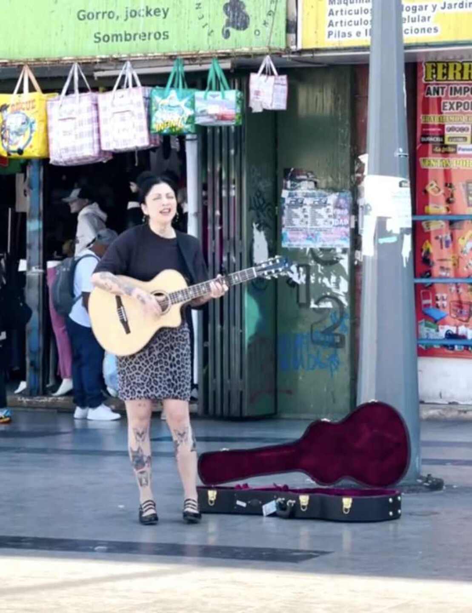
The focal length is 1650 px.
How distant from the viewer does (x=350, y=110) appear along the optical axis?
46.3ft

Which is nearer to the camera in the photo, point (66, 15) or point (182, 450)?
point (182, 450)

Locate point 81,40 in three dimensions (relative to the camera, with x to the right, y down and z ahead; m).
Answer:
(-1.32, -2.27, 14.09)

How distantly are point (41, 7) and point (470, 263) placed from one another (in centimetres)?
433

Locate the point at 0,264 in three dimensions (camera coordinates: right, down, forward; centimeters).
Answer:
(-205, -36, 1435)

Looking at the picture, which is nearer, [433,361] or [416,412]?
[416,412]

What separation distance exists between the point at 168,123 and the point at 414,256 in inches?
102

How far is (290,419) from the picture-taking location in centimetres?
1451

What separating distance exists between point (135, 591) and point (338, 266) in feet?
24.5

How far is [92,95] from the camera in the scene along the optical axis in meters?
13.9

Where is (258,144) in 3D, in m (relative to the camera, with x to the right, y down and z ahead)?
(0.19, -1.40, 14.21)

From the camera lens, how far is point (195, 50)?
13641 millimetres

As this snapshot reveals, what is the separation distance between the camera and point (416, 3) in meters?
12.9

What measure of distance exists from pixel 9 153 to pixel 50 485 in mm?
4586

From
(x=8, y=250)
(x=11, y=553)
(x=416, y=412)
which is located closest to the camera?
(x=11, y=553)

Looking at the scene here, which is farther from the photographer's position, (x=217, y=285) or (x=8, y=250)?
(x=8, y=250)

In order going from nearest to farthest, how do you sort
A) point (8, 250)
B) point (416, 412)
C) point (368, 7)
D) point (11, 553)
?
point (11, 553), point (416, 412), point (368, 7), point (8, 250)

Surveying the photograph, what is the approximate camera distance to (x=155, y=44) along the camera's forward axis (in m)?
13.8

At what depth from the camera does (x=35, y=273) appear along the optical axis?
15422mm

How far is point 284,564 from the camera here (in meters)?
7.68

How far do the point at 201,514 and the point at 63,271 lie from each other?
5.51m

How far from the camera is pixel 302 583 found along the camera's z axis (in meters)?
7.18

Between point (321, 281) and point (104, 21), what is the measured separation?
2.90m
